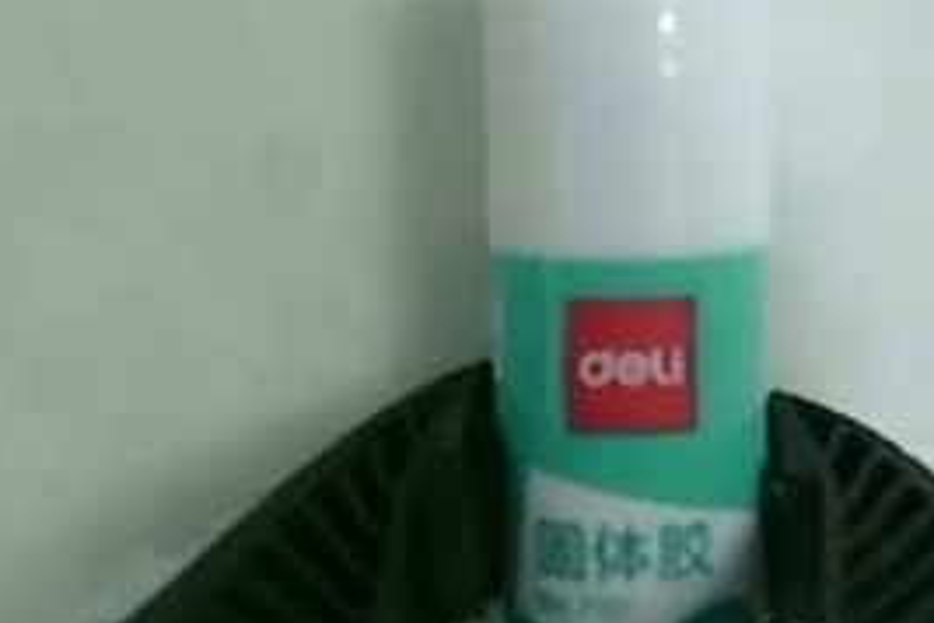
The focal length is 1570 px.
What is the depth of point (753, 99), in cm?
12.7
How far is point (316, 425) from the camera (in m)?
0.146
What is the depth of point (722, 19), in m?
0.124
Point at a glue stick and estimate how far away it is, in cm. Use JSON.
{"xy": [631, 215], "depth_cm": 12.2}
